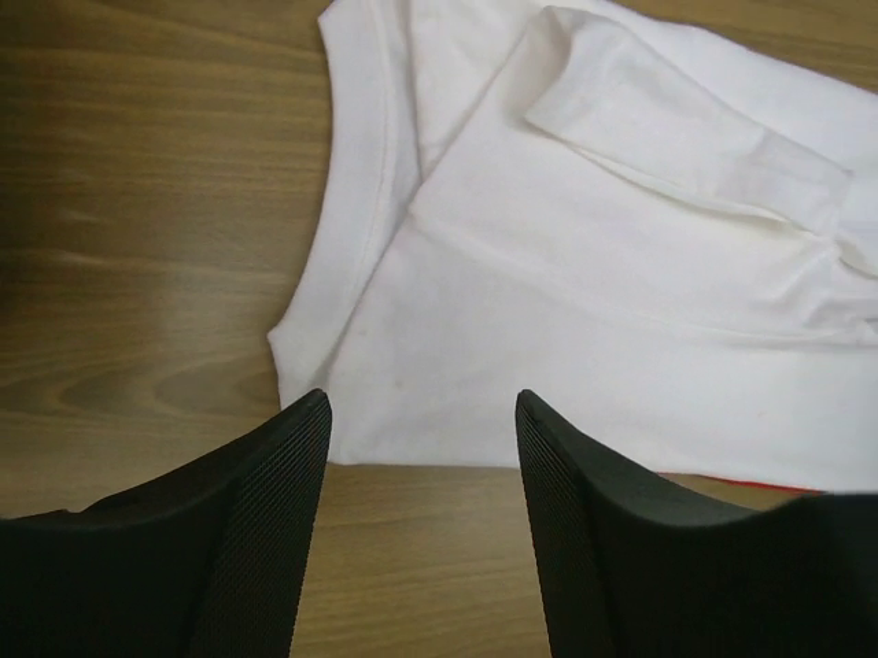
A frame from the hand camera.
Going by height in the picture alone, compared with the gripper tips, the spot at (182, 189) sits higher.
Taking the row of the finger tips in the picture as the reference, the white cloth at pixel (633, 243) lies above it.
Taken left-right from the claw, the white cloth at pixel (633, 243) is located 109mm right.
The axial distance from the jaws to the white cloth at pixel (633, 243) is 141mm.
